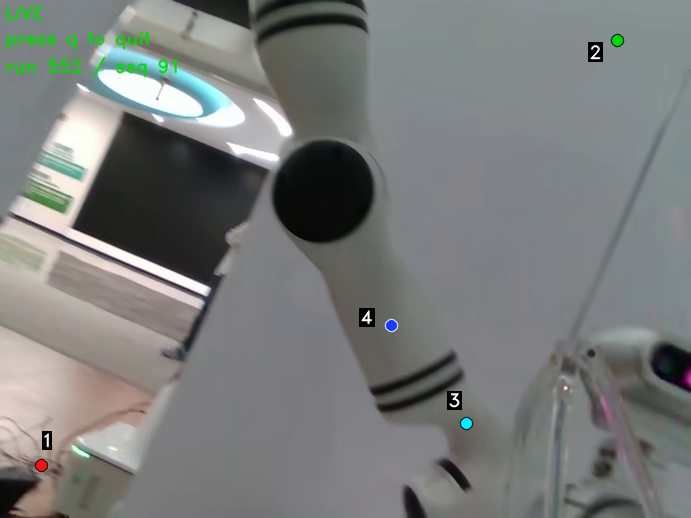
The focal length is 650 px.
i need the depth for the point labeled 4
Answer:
Maybe 38 centimetres.
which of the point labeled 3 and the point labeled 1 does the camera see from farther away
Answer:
The point labeled 1 is deeper.
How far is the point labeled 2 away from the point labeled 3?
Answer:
Roughly 50 centimetres in a straight line.
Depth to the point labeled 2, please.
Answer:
That's 70 centimetres.
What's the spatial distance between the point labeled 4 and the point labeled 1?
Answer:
About 211 centimetres.
